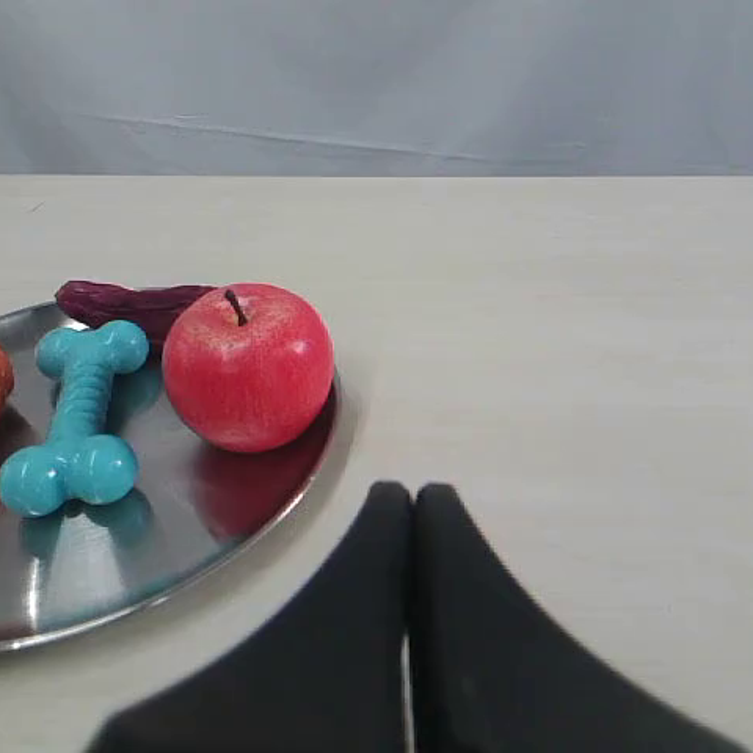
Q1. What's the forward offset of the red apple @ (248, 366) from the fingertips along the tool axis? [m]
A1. 0.225

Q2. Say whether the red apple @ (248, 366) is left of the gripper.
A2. Yes

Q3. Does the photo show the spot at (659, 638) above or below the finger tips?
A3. Below

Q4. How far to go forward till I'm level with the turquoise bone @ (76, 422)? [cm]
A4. 24.2

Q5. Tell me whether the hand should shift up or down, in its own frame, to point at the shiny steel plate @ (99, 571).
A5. down

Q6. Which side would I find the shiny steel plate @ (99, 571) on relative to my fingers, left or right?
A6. left

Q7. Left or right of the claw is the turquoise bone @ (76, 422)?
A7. left

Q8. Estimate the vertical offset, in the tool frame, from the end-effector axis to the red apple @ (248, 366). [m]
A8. down: 0.057

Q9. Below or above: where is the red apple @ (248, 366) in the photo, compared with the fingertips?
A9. Above

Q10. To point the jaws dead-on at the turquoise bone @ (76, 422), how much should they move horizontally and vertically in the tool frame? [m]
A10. left: 0.154 / down: 0.093

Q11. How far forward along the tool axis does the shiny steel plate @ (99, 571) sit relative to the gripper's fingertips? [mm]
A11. 178

